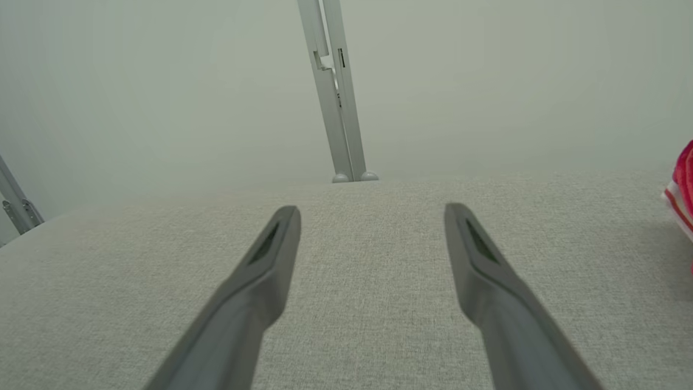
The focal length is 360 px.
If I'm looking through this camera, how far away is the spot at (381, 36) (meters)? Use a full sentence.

The camera is separated from the spot at (381, 36) by 0.654 meters.

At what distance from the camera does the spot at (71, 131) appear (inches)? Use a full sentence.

The spot at (71, 131) lies at roughly 36.6 inches from the camera.

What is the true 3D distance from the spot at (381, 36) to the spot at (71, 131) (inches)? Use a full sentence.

The straight-line distance between the spot at (381, 36) and the spot at (71, 131) is 32.3 inches.

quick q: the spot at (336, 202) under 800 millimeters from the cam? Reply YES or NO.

YES.

